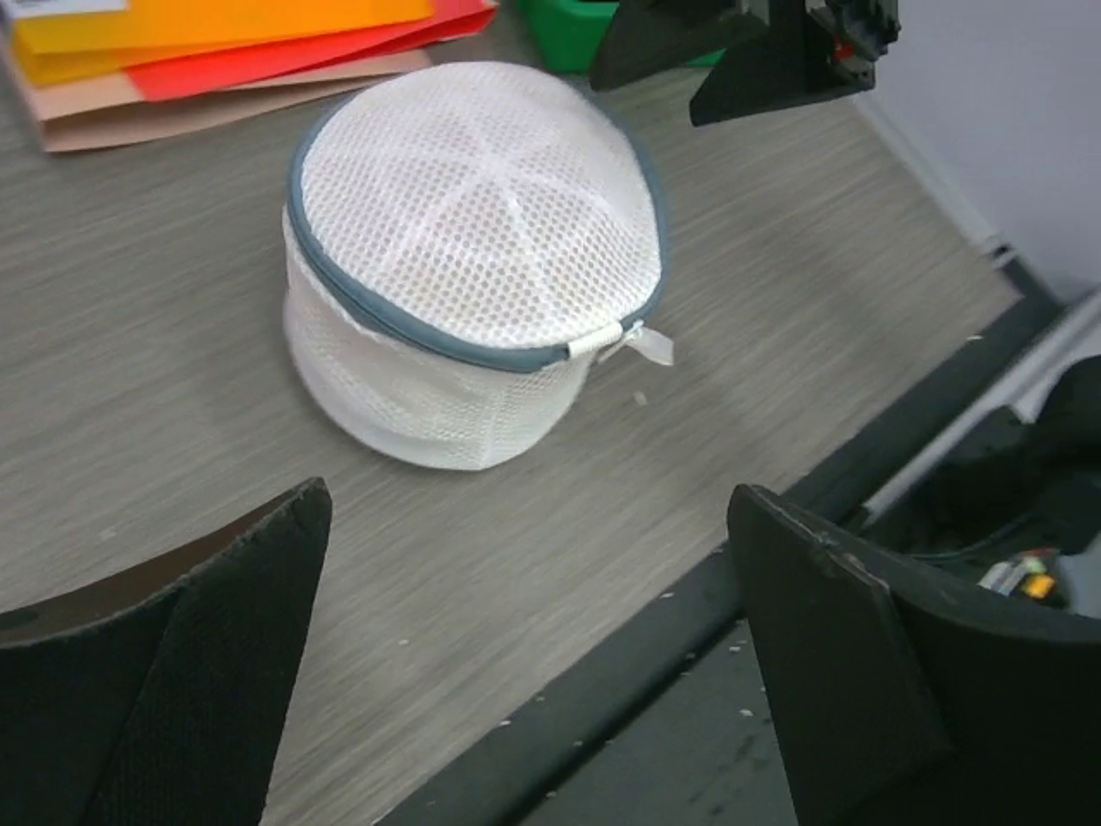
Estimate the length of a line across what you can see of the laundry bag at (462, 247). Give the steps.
Real size ~ 17.9 cm
Opposite edges: (411, 75), (524, 451)
Size in pixels = sqrt((524 - 411)**2 + (451 - 75)**2) = 393 px
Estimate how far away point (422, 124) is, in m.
0.28
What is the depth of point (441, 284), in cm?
24.6
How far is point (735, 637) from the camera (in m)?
0.37
